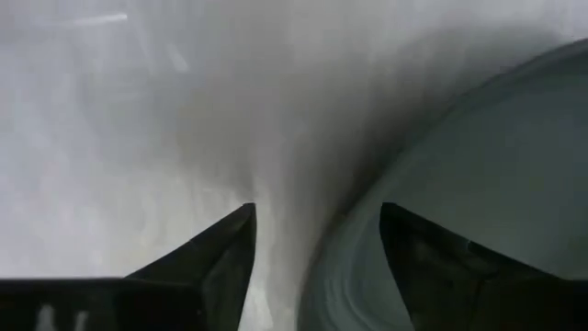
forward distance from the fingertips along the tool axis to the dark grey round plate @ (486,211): 2.0 centimetres
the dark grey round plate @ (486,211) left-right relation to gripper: right
